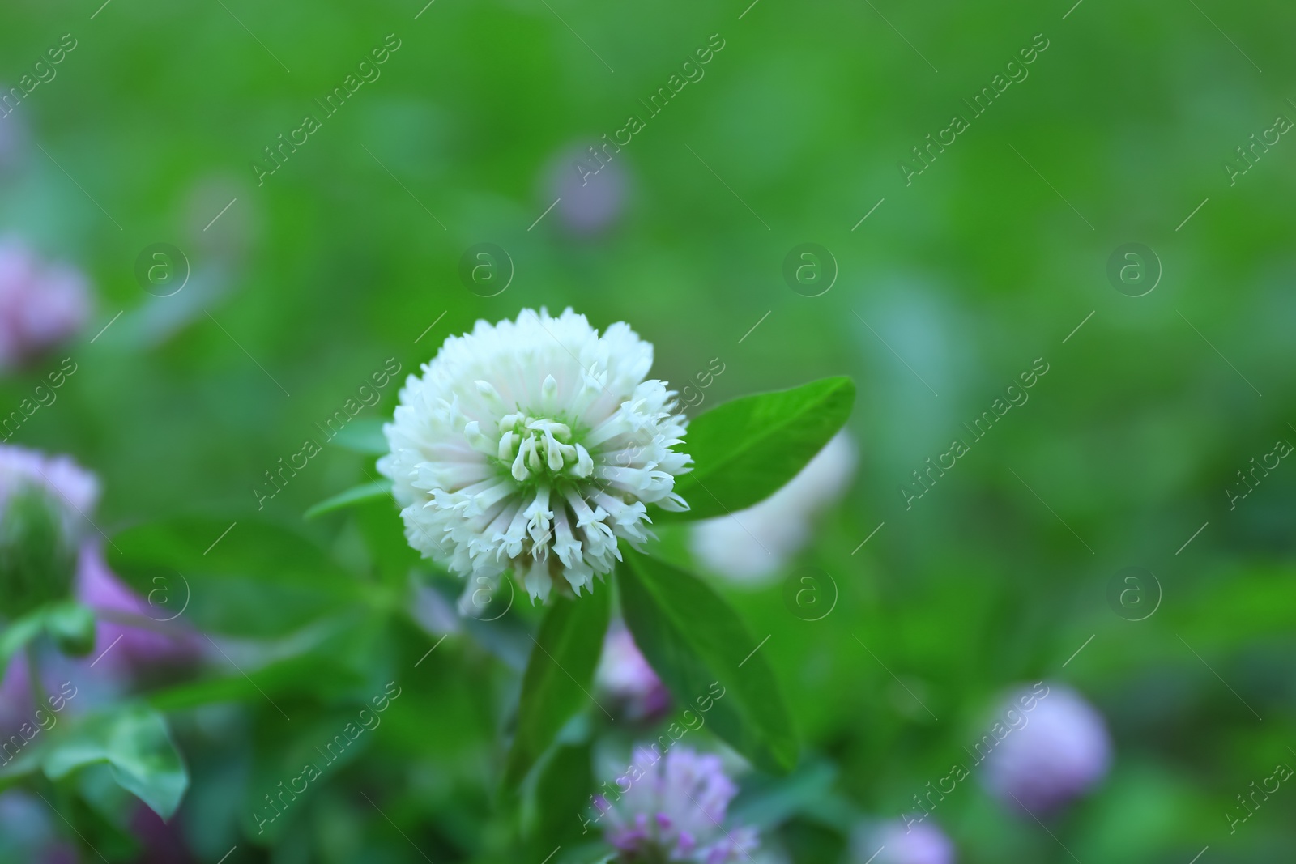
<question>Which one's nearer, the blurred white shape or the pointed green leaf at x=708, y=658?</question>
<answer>pointed green leaf</answer>
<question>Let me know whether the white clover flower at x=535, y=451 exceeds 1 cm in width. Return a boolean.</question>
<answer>True</answer>
